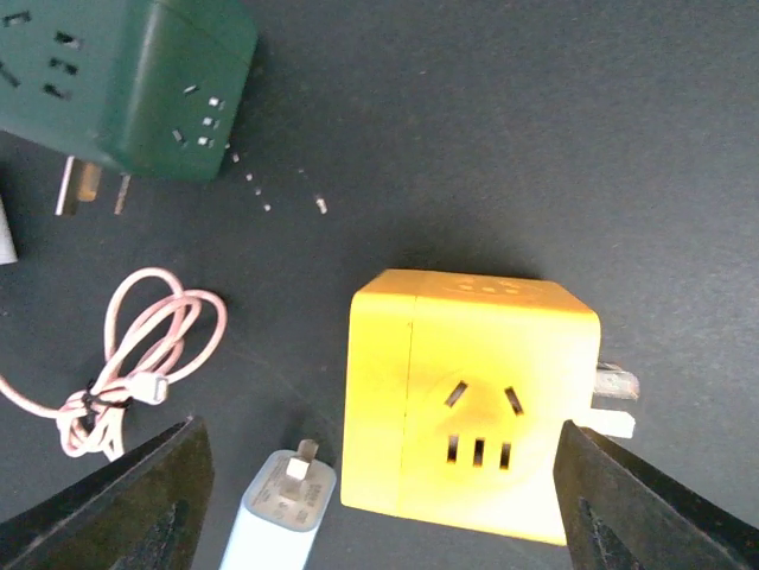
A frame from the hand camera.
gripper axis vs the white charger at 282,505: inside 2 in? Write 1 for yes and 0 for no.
0
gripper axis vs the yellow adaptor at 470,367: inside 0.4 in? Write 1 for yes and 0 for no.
0
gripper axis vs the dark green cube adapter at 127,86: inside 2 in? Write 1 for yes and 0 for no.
0
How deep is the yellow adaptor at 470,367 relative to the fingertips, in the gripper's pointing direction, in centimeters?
2.1 cm or so.
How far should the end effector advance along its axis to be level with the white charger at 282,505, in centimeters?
3.5 cm from the fingertips.
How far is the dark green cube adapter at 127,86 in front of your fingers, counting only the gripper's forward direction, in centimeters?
Something like 5.1 cm.
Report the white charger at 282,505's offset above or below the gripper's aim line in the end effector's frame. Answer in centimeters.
Move 6.0 cm down.
